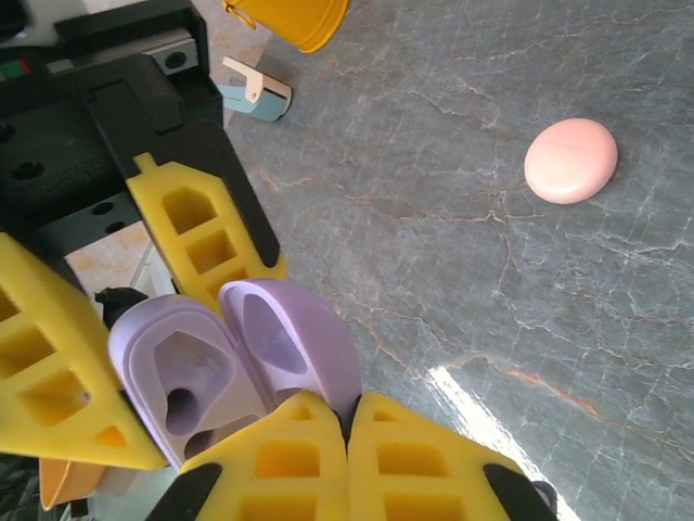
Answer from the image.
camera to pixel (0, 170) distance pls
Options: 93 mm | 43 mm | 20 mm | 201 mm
93 mm
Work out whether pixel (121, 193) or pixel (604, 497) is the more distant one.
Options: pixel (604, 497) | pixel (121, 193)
pixel (604, 497)
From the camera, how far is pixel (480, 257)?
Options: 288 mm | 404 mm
288 mm
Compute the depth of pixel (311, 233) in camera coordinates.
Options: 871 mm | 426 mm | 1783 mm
426 mm
